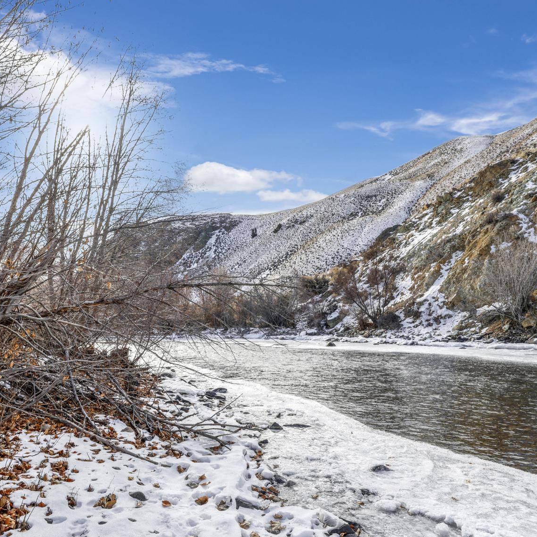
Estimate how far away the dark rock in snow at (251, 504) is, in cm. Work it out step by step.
Edges: (235, 504), (263, 507)
Actual size ≈ 25.5 cm
Size in the image = √((263 − 235)² + (507 − 504)²) = 28 px
Focal length ≈ 420 px
Distance = focal length × actual size ÷ size in the image = 420 × 25.5 ÷ 28 = 382.5 cm
